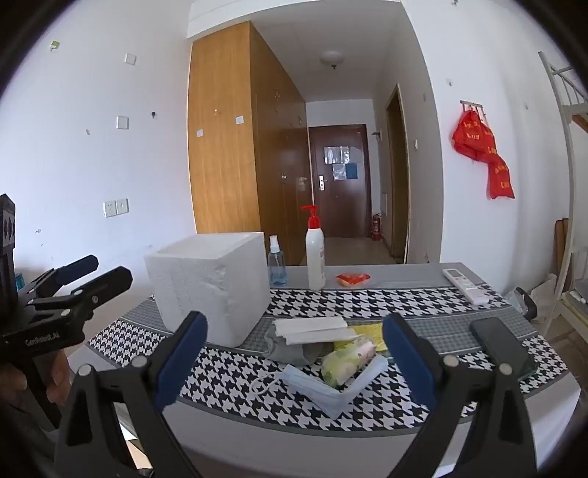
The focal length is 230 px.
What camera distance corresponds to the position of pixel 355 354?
256 millimetres

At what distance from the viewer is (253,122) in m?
1.37

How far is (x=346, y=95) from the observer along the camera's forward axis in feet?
9.85

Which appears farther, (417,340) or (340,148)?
(340,148)

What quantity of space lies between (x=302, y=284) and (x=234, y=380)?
1.048 feet

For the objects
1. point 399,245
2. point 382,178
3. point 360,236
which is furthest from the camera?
point 360,236

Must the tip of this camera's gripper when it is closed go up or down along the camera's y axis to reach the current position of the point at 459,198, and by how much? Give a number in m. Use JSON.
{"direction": "up", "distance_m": 0.357}

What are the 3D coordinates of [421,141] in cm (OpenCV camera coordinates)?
(95.5, -81.8, 134.9)

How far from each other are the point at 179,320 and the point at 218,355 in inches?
3.72

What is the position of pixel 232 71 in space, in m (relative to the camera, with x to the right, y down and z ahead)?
(-0.459, -1.337, 1.243)

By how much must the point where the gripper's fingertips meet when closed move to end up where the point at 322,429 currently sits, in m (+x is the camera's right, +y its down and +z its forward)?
(0.028, 0.153, 0.053)

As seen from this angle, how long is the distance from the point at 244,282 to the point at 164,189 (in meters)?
1.33

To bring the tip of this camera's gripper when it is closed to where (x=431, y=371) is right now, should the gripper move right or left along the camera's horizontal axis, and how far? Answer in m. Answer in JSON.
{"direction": "right", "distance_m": 0.047}

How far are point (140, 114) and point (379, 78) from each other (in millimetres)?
2815

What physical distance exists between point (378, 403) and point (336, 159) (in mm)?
3774

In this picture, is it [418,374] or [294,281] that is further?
[294,281]

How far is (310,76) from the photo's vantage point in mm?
2319

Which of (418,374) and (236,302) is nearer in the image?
(418,374)

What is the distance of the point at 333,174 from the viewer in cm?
360.5

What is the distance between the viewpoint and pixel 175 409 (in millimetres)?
200

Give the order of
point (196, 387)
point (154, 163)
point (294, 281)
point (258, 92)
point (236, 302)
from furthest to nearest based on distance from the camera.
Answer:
point (258, 92) > point (154, 163) > point (294, 281) > point (236, 302) > point (196, 387)

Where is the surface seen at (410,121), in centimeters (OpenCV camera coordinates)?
(98.8, -109.2, 150.5)

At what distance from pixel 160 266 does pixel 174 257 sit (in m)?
0.04

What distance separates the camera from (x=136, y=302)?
107.3cm

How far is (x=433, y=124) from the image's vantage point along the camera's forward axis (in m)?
1.08

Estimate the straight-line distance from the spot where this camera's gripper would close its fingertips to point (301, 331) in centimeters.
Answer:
19.2

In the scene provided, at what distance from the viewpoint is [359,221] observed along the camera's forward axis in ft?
12.21
